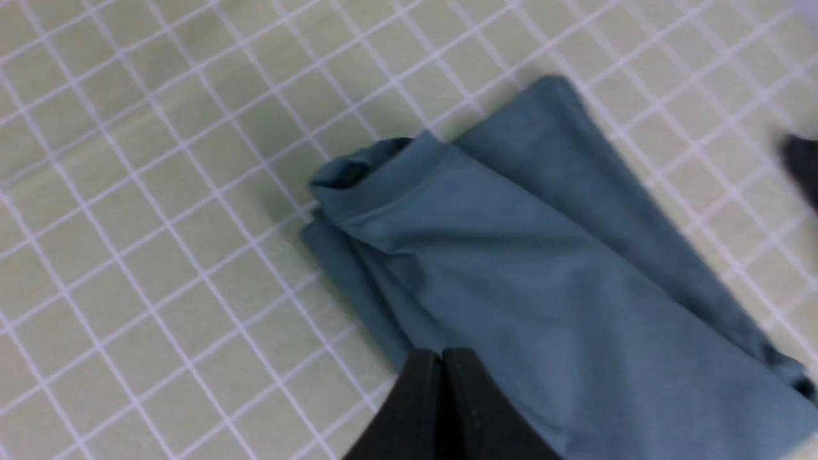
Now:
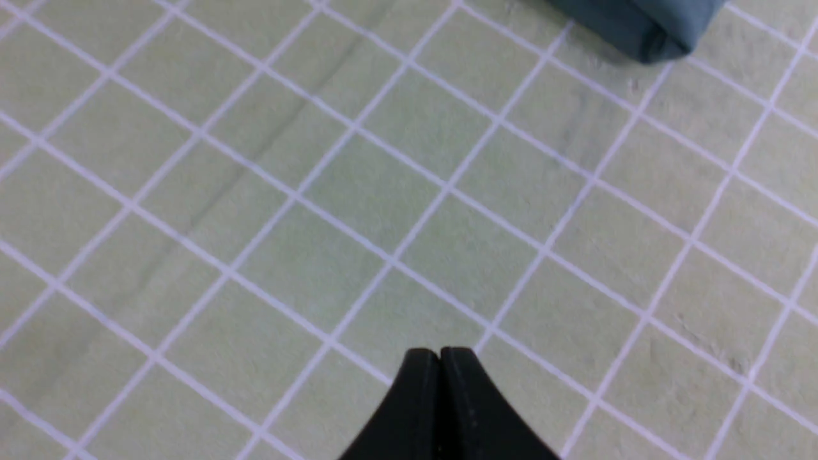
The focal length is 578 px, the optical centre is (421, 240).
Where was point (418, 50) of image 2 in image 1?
out of view
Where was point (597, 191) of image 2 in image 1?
out of view
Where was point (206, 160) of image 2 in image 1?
out of view
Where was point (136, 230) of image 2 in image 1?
out of view
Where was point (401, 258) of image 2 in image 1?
out of view
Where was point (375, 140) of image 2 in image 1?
out of view
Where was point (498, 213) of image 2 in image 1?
out of view
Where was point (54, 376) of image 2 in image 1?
out of view
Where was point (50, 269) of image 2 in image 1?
out of view
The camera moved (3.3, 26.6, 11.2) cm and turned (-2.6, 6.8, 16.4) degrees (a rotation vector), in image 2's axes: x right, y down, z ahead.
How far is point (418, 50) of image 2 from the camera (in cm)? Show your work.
Match in image 1: out of view, so can't triangulate
Depth ~ 26.6 cm
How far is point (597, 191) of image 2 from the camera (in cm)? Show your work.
Match in image 1: out of view, so can't triangulate
Depth ~ 25.4 cm
